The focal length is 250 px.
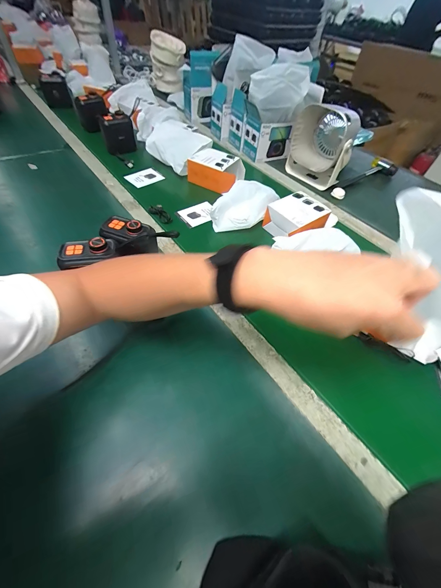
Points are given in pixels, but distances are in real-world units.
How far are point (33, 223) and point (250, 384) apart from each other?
0.83m

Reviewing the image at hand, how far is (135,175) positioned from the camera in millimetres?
738

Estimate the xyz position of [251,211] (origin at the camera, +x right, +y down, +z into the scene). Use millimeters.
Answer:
(75, -197, 606)

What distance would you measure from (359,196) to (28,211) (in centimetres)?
99.3

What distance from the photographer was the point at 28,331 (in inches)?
8.80

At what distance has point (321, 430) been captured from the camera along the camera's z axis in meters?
0.34

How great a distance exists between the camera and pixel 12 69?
135.7 centimetres

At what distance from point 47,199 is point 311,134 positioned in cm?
81.7

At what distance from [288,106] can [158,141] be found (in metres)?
0.39

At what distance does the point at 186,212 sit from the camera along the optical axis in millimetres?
644

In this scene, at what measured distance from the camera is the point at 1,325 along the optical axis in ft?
0.67

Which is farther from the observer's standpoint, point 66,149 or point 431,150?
point 431,150

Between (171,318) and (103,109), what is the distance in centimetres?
82.6

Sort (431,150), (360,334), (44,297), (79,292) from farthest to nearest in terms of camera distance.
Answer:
(431,150)
(360,334)
(79,292)
(44,297)

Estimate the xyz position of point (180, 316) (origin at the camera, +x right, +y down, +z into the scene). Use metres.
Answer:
(-0.065, 0.037, 0.415)

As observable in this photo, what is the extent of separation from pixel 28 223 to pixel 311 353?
89.6 centimetres

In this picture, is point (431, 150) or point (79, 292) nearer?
point (79, 292)

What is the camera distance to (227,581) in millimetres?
244

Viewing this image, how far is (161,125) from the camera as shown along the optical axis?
76.7 centimetres

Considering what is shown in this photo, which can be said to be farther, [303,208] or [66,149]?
[66,149]

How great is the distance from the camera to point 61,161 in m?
0.74

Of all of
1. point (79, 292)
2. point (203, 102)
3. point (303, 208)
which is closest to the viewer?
point (79, 292)

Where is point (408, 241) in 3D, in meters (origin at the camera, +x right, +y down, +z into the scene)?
(0.159, -0.044, 0.215)
